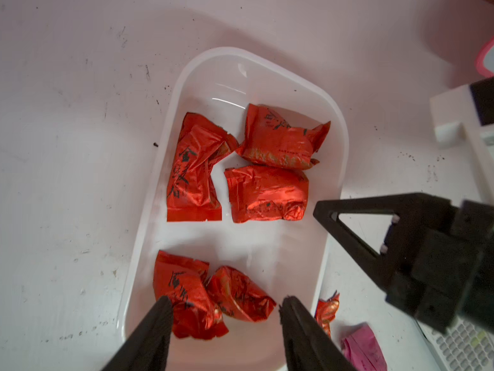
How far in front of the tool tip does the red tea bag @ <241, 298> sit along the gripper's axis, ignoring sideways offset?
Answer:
70 millimetres
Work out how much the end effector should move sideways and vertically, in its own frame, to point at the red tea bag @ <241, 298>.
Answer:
right: 14 millimetres; down: 86 millimetres
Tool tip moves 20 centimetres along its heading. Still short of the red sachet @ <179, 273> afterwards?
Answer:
no
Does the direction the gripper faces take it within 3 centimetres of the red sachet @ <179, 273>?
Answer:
no
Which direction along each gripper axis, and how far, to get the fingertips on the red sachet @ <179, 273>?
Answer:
left: 43 millimetres; down: 68 millimetres; forward: 81 millimetres
